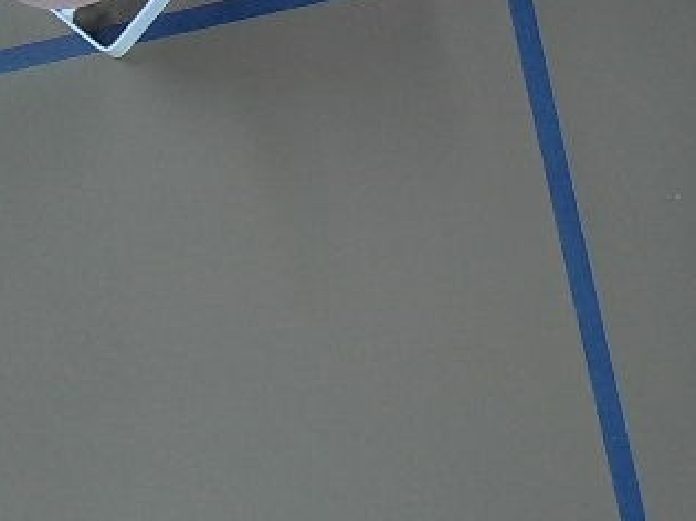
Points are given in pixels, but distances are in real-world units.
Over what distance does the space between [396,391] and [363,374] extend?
1.6 centimetres

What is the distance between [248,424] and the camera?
45.7cm

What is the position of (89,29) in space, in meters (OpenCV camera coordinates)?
(-0.115, -0.103, 0.461)

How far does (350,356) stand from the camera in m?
0.45

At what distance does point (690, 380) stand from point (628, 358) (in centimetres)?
2.8

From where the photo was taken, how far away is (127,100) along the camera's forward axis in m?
0.46

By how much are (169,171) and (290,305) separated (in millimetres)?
81

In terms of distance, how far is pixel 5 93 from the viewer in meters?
0.47

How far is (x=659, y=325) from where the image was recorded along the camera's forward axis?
436mm

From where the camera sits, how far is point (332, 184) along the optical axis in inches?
17.80

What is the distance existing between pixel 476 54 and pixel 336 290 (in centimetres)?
12.0

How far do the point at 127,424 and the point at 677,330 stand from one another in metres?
0.24

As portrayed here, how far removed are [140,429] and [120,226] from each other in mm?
90

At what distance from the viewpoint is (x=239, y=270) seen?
45.7 cm

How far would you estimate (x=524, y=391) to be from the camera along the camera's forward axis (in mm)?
443

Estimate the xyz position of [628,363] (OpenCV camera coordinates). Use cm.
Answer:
(12.0, 4.4, 43.8)

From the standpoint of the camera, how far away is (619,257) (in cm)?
43.8

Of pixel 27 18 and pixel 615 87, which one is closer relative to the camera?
pixel 615 87

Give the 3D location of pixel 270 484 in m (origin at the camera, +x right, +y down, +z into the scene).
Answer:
(-0.033, 0.098, 0.456)
